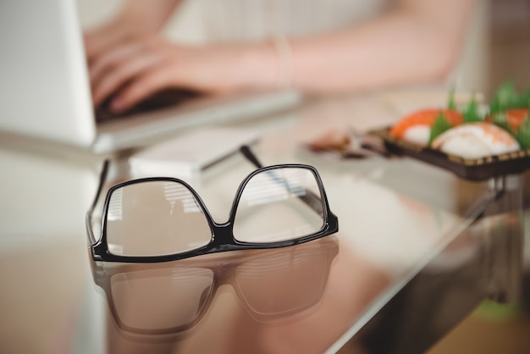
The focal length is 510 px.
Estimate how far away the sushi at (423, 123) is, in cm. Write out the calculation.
Opposite edges: (389, 133), (462, 116)
Physical size ≈ 6.4 cm
Apparent size = √((462 − 389)² + (133 − 116)²) = 75 px
Distance = focal length × physical size ÷ apparent size = 510 × 6.4 ÷ 75 = 43.5 cm
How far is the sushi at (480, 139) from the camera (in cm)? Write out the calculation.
Opposite edges: (430, 146), (513, 136)
Physical size ≈ 6.1 cm
Apparent size = √((513 − 430)² + (146 − 136)²) = 84 px
Distance = focal length × physical size ÷ apparent size = 510 × 6.1 ÷ 84 = 37.0 cm
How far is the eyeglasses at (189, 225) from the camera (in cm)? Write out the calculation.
Opposite edges: (87, 214), (336, 216)
Physical size ≈ 14.9 cm
Apparent size = √((336 − 87)² + (216 − 214)²) = 249 px
Distance = focal length × physical size ÷ apparent size = 510 × 14.9 ÷ 249 = 30.5 cm
